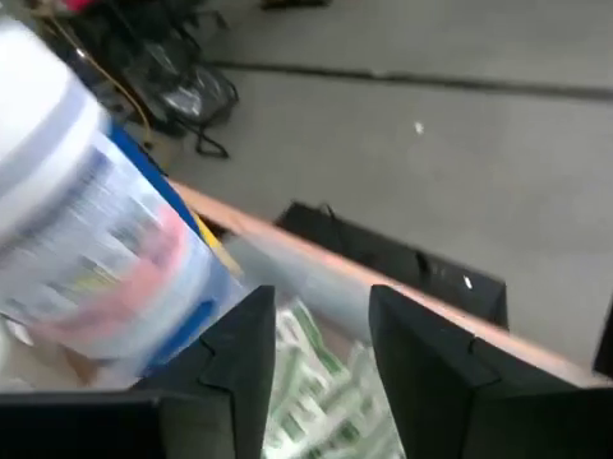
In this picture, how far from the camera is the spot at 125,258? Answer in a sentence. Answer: The camera sees the spot at 125,258 at a depth of 0.19 meters.
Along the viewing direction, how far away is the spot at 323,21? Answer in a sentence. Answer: The picture puts the spot at 323,21 at a depth of 2.59 meters.
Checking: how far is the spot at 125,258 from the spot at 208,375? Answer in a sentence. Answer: From the spot at 125,258 to the spot at 208,375 it is 0.14 meters.
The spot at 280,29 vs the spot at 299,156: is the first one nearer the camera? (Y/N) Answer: N
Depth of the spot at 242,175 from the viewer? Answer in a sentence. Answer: Measured from the camera, the spot at 242,175 is 1.89 meters away.
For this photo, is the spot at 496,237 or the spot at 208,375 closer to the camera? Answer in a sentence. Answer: The nearer to the camera, of the spot at 496,237 and the spot at 208,375, is the spot at 208,375.
